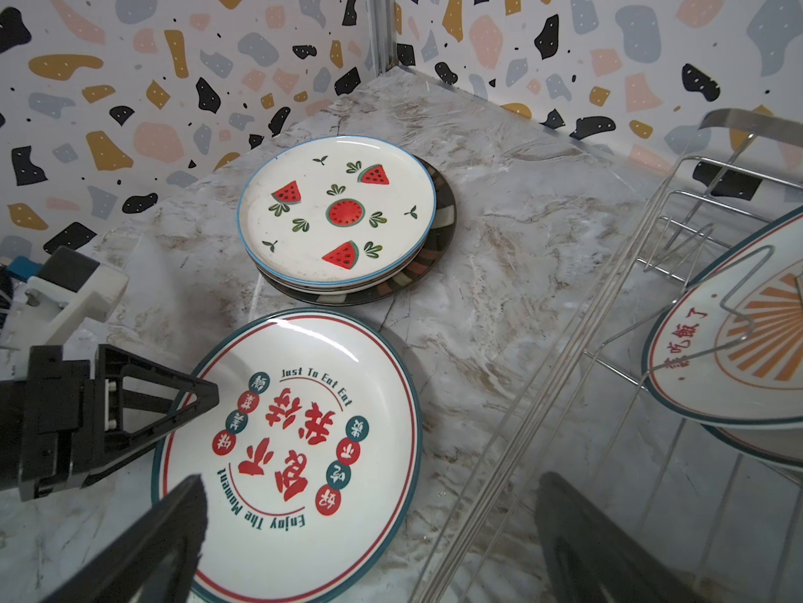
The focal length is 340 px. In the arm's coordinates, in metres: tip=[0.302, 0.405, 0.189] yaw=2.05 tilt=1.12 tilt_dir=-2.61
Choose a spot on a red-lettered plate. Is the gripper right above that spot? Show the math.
Red-lettered plate: at (295, 443)
Where the gripper would land: (400, 543)
Error right in the picture ≈ -0.080 m
Error up in the picture ≈ 0.059 m
Picture right, in the arm's axes = (cos(yaw), sin(yaw)) = (cos(2.05), sin(2.05)) = (-0.461, 0.887)
Picture up, in the arm's axes = (-sin(yaw), cos(yaw)) = (-0.887, -0.461)
Move = error right × picture right + error up × picture up = -0.080 × (-0.461, 0.887) + 0.059 × (-0.887, -0.461) = (-0.015, -0.098) m
Goal = tip + move = (0.302, 0.405) + (-0.015, -0.098) = (0.287, 0.307) m
Distance to move = √((-0.015)² + (-0.098)²) = 0.099 m
Lined up (within 0.02 m)? 0.099 ≥ 0.02, so no
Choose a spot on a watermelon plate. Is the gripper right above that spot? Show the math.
Watermelon plate: at (336, 209)
Where the gripper would land: (400, 543)
Error right in the picture ≈ -0.055 m
Error up in the picture ≈ 0.273 m
Picture right, in the arm's axes = (cos(yaw), sin(yaw)) = (cos(2.05), sin(2.05)) = (-0.461, 0.887)
Picture up, in the arm's axes = (-sin(yaw), cos(yaw)) = (-0.887, -0.461)
Move = error right × picture right + error up × picture up = -0.055 × (-0.461, 0.887) + 0.273 × (-0.887, -0.461) = (-0.217, -0.175) m
Goal = tip + move = (0.302, 0.405) + (-0.217, -0.175) = (0.085, 0.230) m
Distance to move = √((-0.217)² + (-0.175)²) = 0.279 m
Lined up (within 0.02 m)? 0.279 ≥ 0.02, so no
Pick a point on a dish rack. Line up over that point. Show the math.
Dish rack: at (629, 313)
Where the gripper would land: (400, 543)
Error right in the picture ≈ 0.210 m
Error up in the picture ≈ 0.158 m
Picture right, in the arm's axes = (cos(yaw), sin(yaw)) = (cos(2.05), sin(2.05)) = (-0.461, 0.887)
Picture up, in the arm's axes = (-sin(yaw), cos(yaw)) = (-0.887, -0.461)
Move = error right × picture right + error up × picture up = 0.210 × (-0.461, 0.887) + 0.158 × (-0.887, -0.461) = (-0.237, 0.113) m
Goal = tip + move = (0.302, 0.405) + (-0.237, 0.113) = (0.065, 0.518) m
Distance to move = √((-0.237)² + 0.113²) = 0.263 m
Already lined up (within 0.02 m)? 0.263 ≥ 0.02, so no
